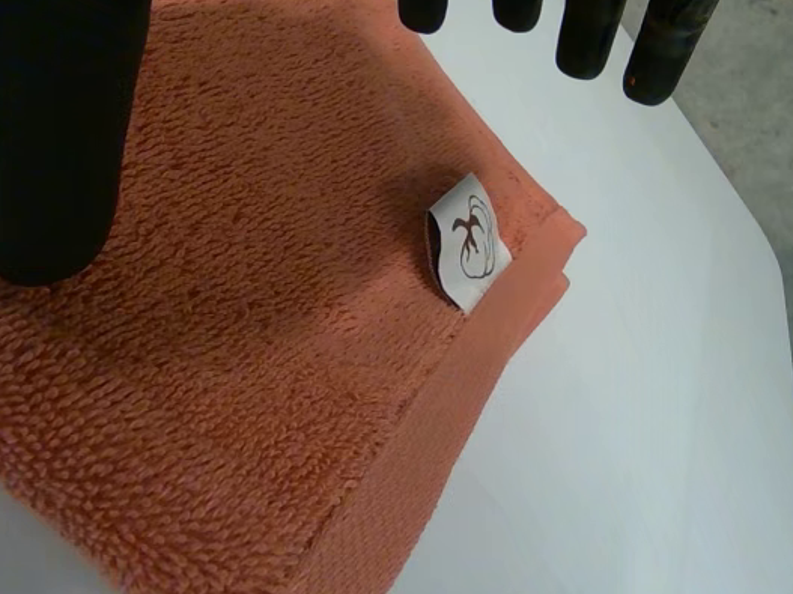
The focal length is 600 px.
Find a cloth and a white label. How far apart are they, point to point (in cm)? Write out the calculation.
Cloth: pixel (227, 331), depth ≈ 11.9 cm
White label: pixel (467, 250), depth ≈ 18.4 cm
Offset across the image ≈ 5.7 cm
Depth offset = 18.4 - 11.9 = 6.5 cm
Straight-line distance = √(offset across the image² + depth offset²) = √(5.7² + 6.5²) = 8.6 cm
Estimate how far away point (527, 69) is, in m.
0.330
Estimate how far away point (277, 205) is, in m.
0.145
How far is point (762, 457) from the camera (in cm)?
33.1
